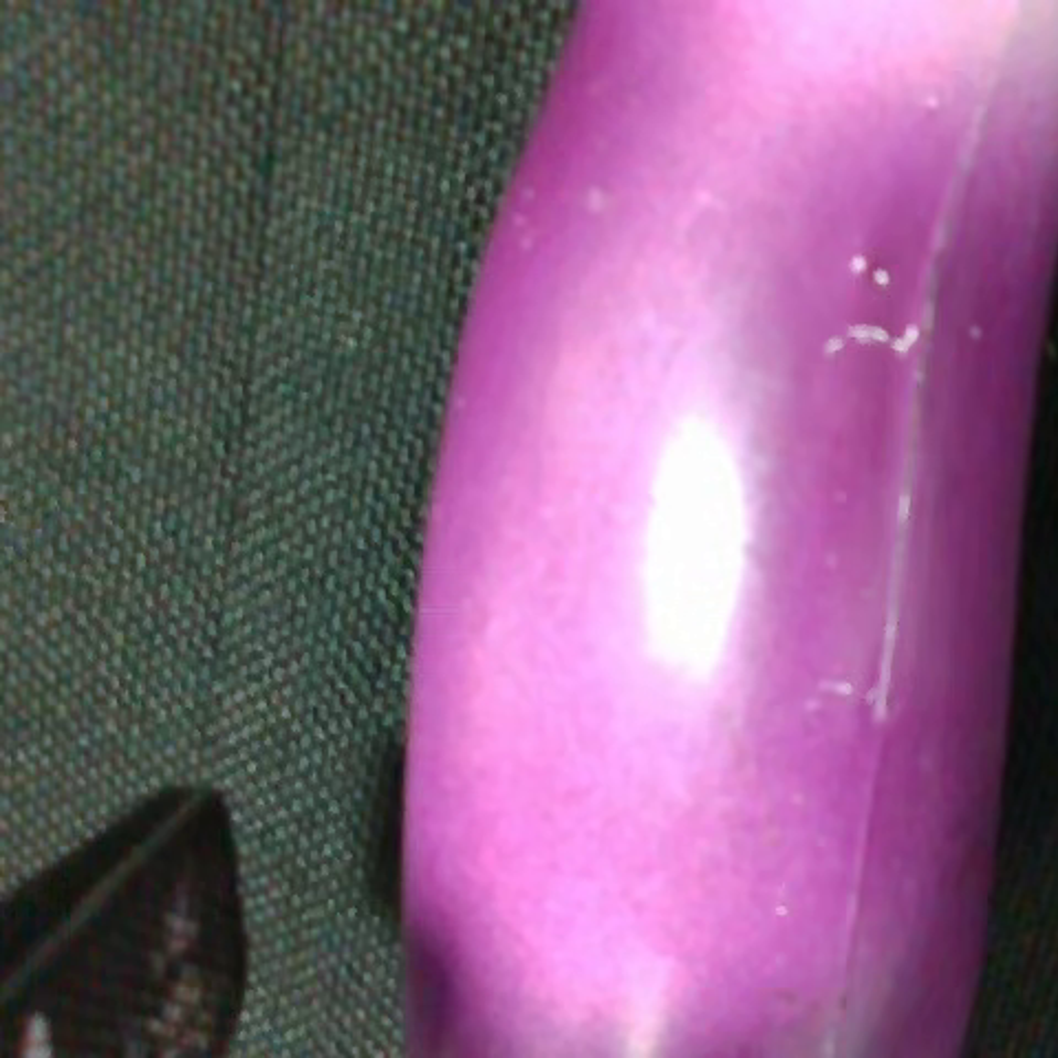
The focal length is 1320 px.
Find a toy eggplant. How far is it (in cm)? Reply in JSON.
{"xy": [728, 512], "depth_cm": 8.5}
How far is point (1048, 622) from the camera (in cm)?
13.0
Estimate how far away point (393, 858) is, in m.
0.14
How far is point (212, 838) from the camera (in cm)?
10.2
